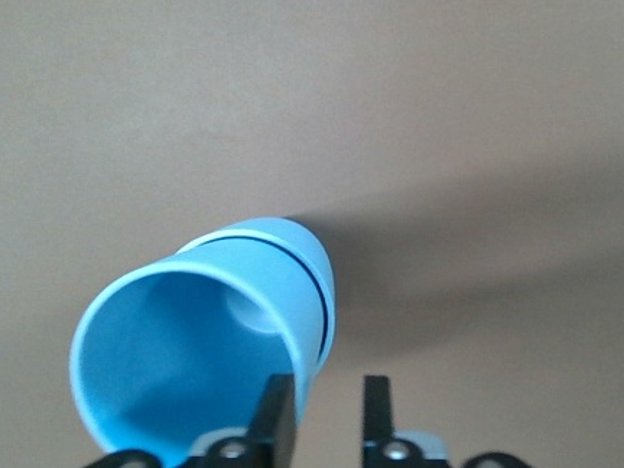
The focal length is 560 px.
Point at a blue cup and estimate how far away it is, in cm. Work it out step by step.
Location: (181, 343)
Endpoints: (73, 392), (332, 299)
Apparent size = sqrt((332 - 73)**2 + (392 - 299)**2) = 275 px
True size ~ 10.6 cm
Depth = focal length * true size / apparent size = 560 * 10.6 / 275 = 21.6 cm
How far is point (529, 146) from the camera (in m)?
0.333
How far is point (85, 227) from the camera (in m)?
0.334
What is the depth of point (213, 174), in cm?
33.2
